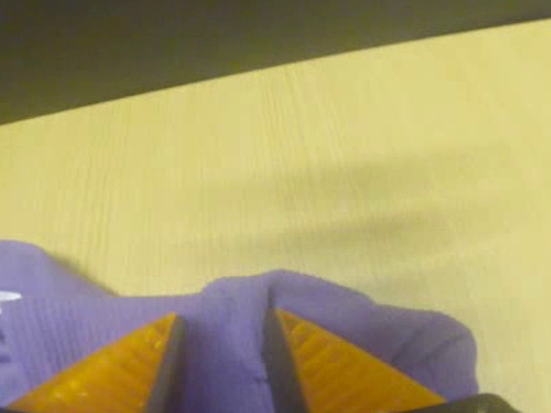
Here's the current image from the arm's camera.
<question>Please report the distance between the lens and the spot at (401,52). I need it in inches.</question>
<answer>Around 11.0 in.</answer>
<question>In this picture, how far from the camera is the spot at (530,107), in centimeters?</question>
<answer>Around 23.7 cm.</answer>
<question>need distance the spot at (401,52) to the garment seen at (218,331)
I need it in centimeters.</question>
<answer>Around 23.7 cm.</answer>
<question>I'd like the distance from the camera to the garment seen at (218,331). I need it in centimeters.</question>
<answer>Around 16.7 cm.</answer>
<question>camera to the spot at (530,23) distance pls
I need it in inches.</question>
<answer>Around 10.7 in.</answer>
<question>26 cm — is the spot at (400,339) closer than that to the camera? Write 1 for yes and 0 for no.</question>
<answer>1</answer>
